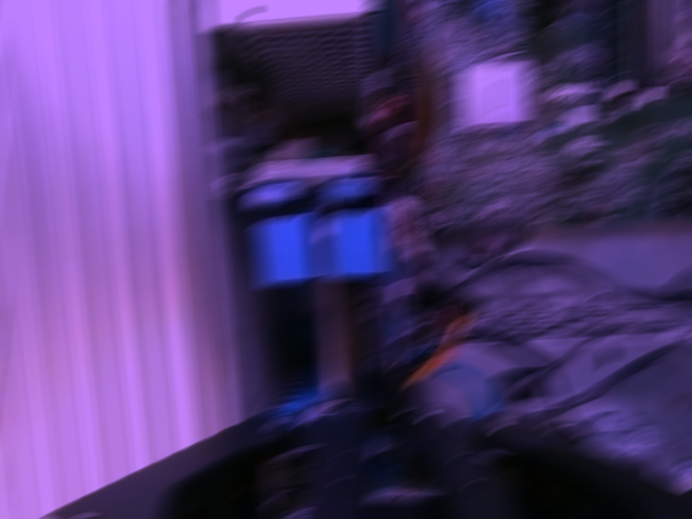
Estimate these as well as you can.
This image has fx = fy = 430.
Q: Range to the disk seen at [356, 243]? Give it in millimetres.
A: about 175 mm
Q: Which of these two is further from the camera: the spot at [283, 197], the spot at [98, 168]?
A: the spot at [98, 168]
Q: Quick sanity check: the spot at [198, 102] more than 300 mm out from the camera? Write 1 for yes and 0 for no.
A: 0
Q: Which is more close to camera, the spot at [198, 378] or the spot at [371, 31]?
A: the spot at [371, 31]
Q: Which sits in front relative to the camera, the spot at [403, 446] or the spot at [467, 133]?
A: the spot at [403, 446]
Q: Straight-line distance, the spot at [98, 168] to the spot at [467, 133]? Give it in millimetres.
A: about 288 mm
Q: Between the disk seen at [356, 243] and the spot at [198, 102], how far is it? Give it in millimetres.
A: about 81 mm
